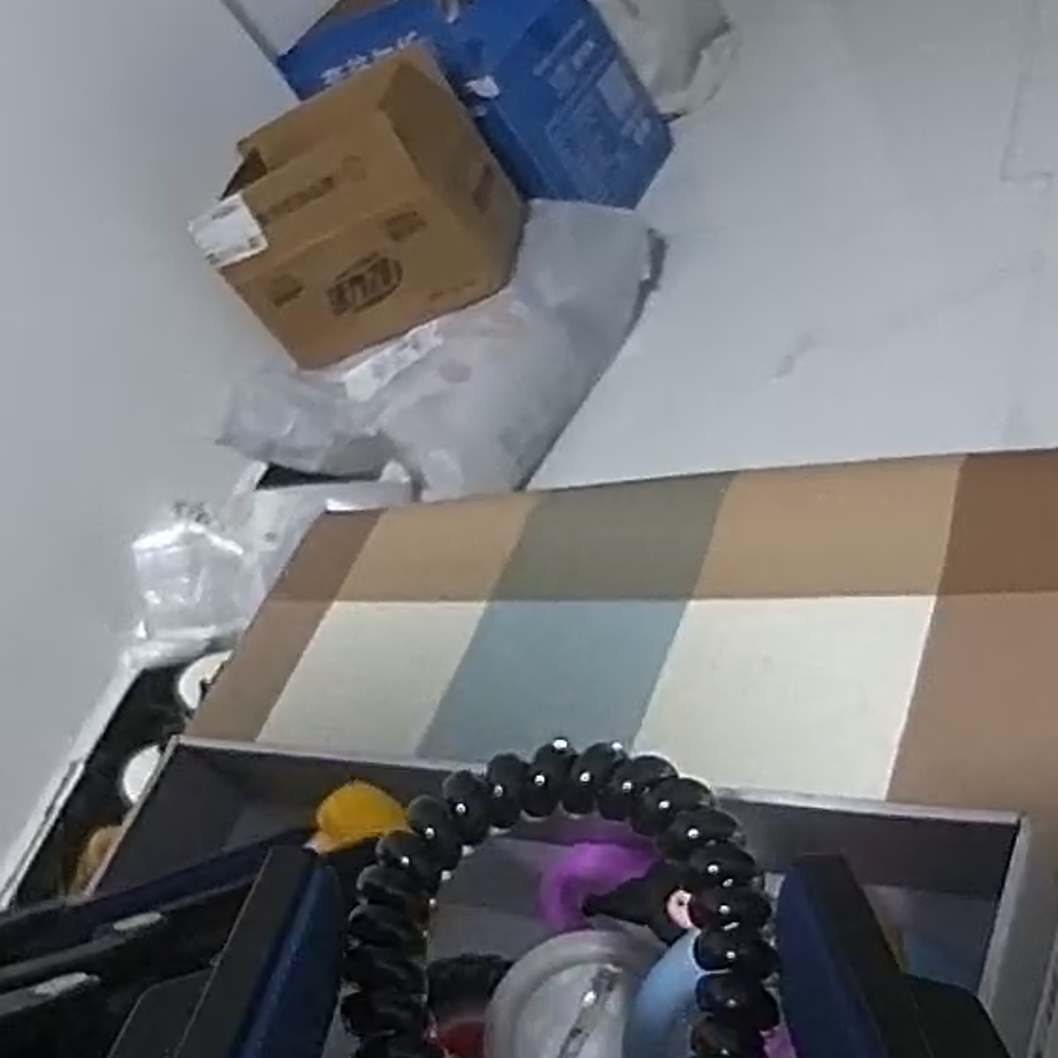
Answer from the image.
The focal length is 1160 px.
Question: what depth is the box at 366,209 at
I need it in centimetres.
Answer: 106.3 centimetres, roughly.

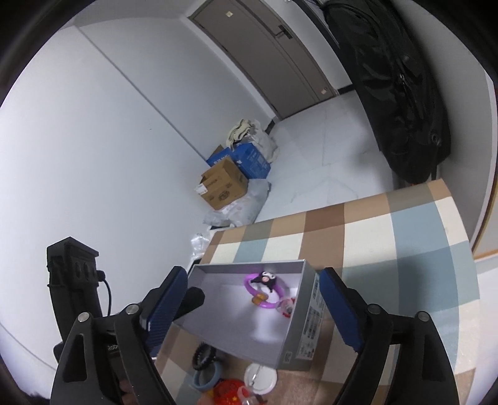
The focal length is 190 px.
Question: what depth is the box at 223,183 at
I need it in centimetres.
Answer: 114.1 centimetres, roughly.

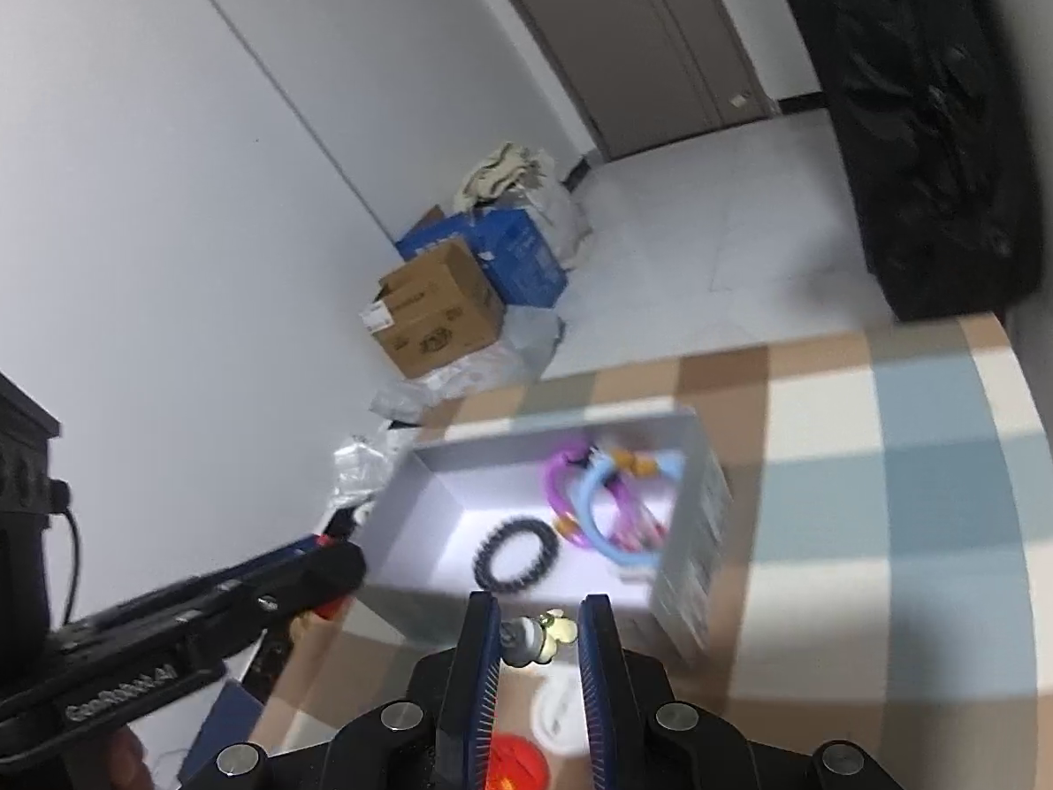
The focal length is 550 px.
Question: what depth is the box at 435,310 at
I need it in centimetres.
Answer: 116.8 centimetres, roughly.

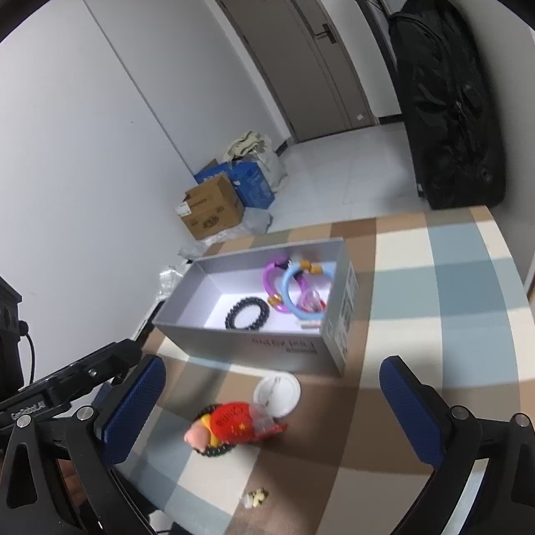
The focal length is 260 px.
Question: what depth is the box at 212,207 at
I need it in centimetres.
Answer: 113.9 centimetres, roughly.

